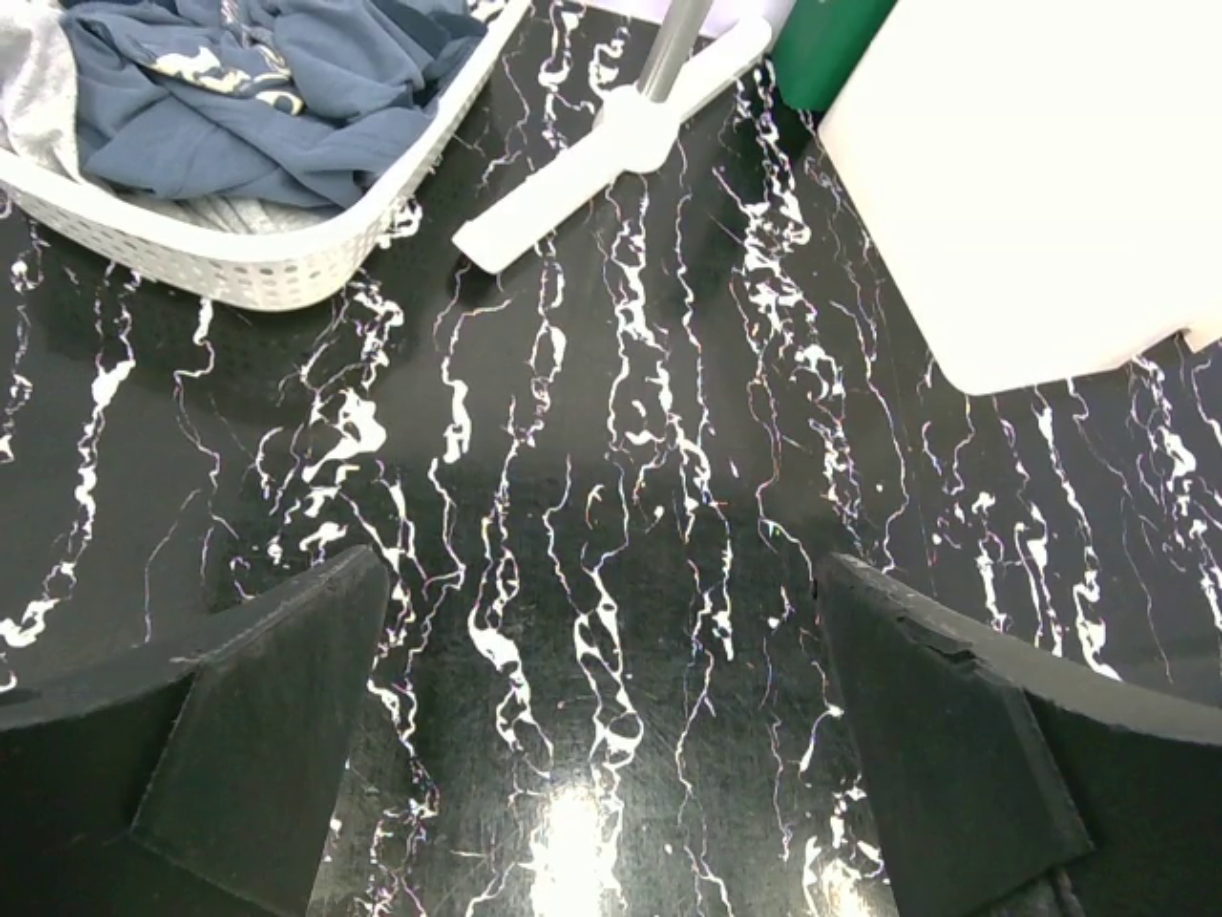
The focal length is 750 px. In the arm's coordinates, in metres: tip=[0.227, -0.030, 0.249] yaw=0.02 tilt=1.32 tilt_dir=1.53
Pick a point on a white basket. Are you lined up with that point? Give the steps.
White basket: pixel (281, 272)
Going straight down, the gripper lands at: (477, 713)
Error right in the picture ≈ -0.121 m
Error up in the picture ≈ 0.198 m
Picture right, in the arm's axes = (cos(yaw), sin(yaw)) = (cos(0.02), sin(0.02)) = (1.000, 0.020)
Picture up, in the arm's axes = (-sin(yaw), cos(yaw)) = (-0.020, 1.000)
Move = error right * picture right + error up * picture up = -0.121 * (1.000, 0.020) + 0.198 * (-0.020, 1.000) = (-0.125, 0.196) m
Goal = tip + move = (0.227, -0.030) + (-0.125, 0.196) = (0.102, 0.166) m
Distance to move = sqrt((-0.125)^2 + 0.196^2) = 0.232 m
Lined up (within 0.02 m)? 0.232 >= 0.02, so no
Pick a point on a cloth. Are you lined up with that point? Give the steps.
Cloth: pixel (270, 100)
Going straight down, the gripper lands at: (477, 713)
Error right in the picture ≈ -0.138 m
Error up in the picture ≈ 0.276 m
Picture right, in the arm's axes = (cos(yaw), sin(yaw)) = (cos(0.02), sin(0.02)) = (1.000, 0.020)
Picture up, in the arm's axes = (-sin(yaw), cos(yaw)) = (-0.020, 1.000)
Move = error right * picture right + error up * picture up = -0.138 * (1.000, 0.020) + 0.276 * (-0.020, 1.000) = (-0.144, 0.273) m
Goal = tip + move = (0.227, -0.030) + (-0.144, 0.273) = (0.083, 0.243) m
Distance to move = sqrt((-0.144)^2 + 0.273^2) = 0.309 m
Lined up (within 0.02 m)? 0.309 >= 0.02, so no
